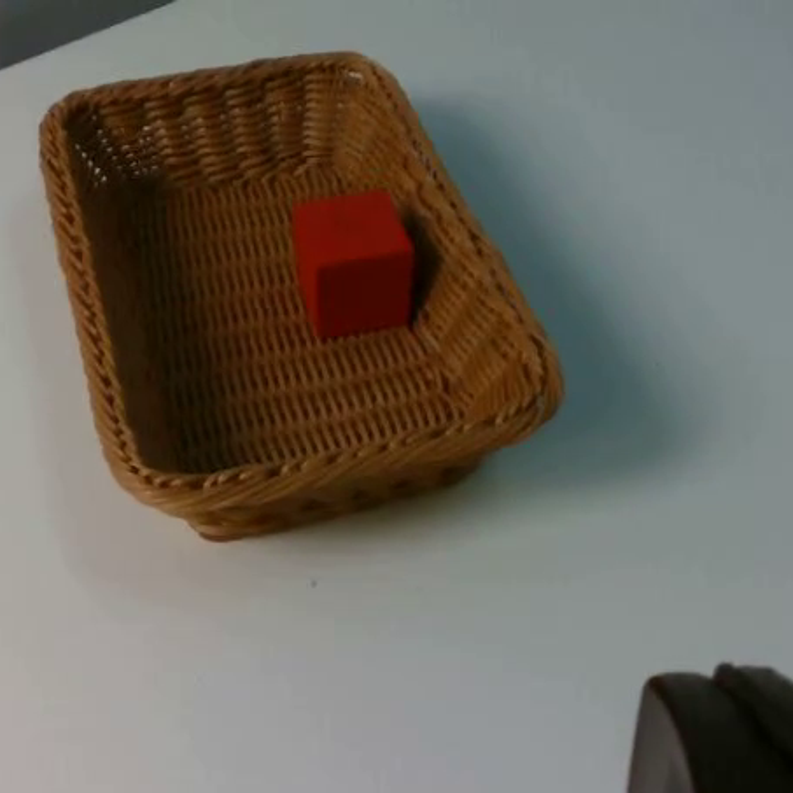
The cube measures 5.9 centimeters across.
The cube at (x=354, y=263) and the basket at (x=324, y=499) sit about 12.3 centimeters from each other.
